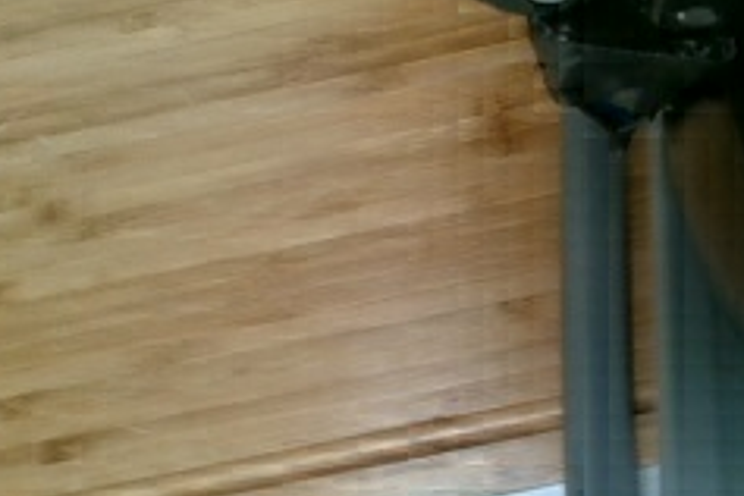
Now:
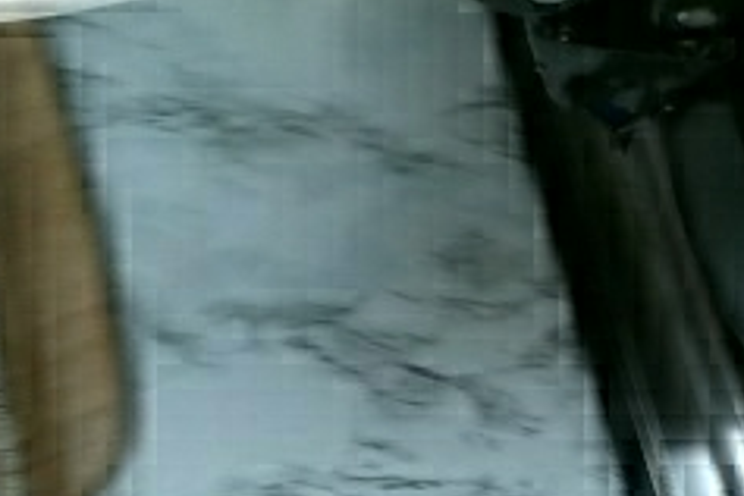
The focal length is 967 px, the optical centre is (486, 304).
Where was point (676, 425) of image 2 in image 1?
out of view
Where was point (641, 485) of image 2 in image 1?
out of view
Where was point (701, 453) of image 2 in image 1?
out of view
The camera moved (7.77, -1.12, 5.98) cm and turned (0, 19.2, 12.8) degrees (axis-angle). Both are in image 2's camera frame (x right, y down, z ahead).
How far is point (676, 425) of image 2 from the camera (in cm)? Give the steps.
In image 1: out of view, so can't triangulate
Depth ≈ 22.9 cm
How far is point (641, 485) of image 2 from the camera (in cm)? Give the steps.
In image 1: out of view, so can't triangulate
Depth ≈ 22.9 cm
